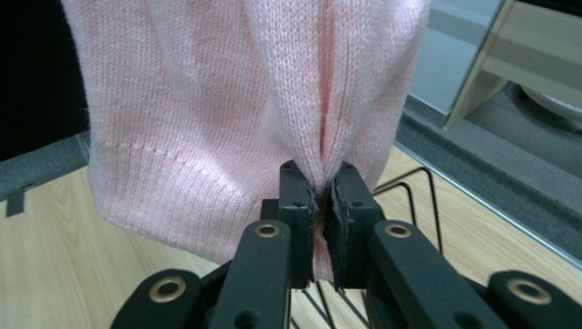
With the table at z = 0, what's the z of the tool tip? 26.5 centimeters
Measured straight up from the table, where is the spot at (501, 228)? 0.0 centimeters
